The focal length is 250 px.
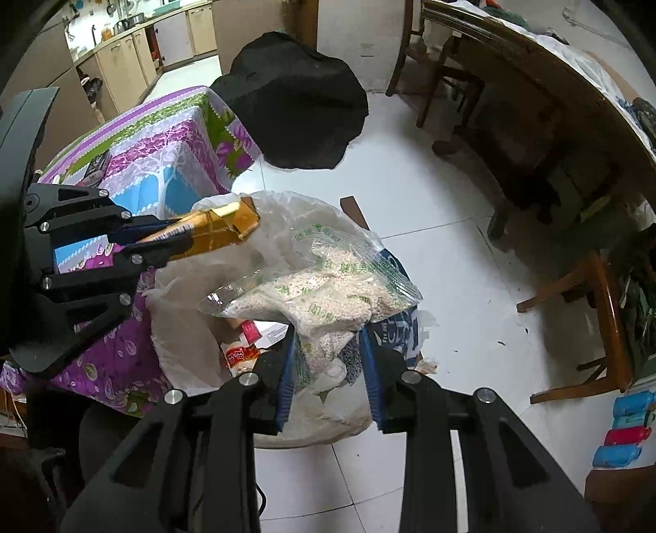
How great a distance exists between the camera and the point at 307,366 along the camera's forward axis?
9.7cm

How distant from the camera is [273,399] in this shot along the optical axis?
0.071m

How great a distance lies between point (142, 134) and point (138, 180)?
142mm

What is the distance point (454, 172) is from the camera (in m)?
1.030

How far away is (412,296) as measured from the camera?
0.117m

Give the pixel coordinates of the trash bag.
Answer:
[287,222]

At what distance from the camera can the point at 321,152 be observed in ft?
3.238

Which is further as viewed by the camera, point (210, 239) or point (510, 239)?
point (510, 239)

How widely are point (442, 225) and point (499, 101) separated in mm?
822

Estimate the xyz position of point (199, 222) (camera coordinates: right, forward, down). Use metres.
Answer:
(-0.091, 0.157, -0.034)

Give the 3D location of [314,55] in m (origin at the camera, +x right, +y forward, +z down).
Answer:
(-0.085, 0.976, -1.149)

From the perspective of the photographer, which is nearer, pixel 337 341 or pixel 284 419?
pixel 284 419

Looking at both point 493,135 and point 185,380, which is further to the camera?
point 493,135

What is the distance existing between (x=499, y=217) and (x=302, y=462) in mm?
1083

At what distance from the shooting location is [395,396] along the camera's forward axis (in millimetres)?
73

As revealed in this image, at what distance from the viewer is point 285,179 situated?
0.942 m

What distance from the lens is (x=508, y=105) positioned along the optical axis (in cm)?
77.2

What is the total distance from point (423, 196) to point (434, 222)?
0.438 ft
